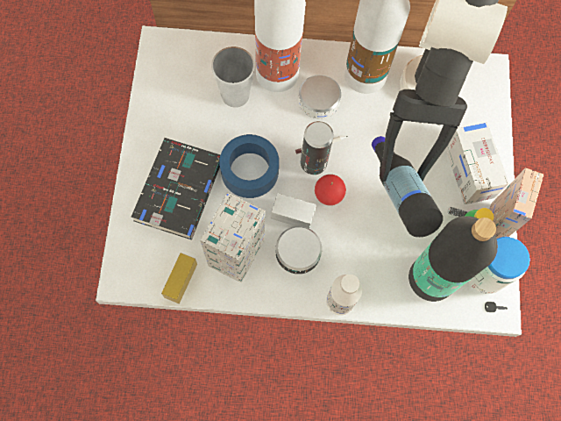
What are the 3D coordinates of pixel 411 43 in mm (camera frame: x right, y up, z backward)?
(313, 399, -1568)

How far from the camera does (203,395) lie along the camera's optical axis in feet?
6.126

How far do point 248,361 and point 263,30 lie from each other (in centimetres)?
106.3

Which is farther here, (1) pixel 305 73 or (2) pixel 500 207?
(1) pixel 305 73

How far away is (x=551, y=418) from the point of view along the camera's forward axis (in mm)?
1870

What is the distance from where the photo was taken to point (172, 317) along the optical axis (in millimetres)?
1936

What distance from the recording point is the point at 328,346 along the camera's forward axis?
1.920m

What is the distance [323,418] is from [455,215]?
86.2 cm

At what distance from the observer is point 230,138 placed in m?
1.305

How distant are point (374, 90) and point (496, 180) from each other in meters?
0.310

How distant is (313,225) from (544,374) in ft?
3.496

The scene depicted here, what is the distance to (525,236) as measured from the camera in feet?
6.715

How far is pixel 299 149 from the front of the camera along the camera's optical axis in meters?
1.291

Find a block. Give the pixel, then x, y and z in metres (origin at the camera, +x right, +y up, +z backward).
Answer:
(293,210), at (0.024, -0.001, -1.217)

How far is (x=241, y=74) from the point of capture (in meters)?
1.313

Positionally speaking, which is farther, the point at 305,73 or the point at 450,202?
the point at 305,73

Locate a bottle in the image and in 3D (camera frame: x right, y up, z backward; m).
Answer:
(344, 294), at (0.105, -0.138, -1.079)

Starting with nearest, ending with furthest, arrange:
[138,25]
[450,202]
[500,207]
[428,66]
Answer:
[428,66] < [500,207] < [450,202] < [138,25]

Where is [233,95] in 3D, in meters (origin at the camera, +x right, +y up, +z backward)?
(-0.090, 0.222, -1.266)
